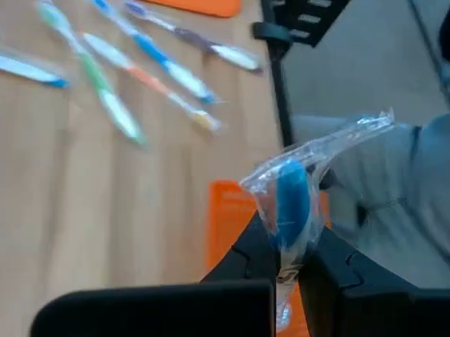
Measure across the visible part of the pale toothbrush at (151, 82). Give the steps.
Physical span ≈ 17.6 cm
Endpoints: (83, 34), (218, 129)
Span in the image = sqrt((218 - 83)^2 + (129 - 34)^2) = 165 px
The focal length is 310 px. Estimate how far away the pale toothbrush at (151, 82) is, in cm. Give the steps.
Distance = focal length * physical span / span in the image = 310 * 17.6 / 165 = 33.1 cm
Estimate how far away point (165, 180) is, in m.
0.308
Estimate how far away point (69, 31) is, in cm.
32.8
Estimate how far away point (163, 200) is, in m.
0.300
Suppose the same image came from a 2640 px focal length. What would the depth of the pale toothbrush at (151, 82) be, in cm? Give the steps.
Distance = focal length * physical span / span in the image = 2640 * 17.6 / 165 = 281.6 cm
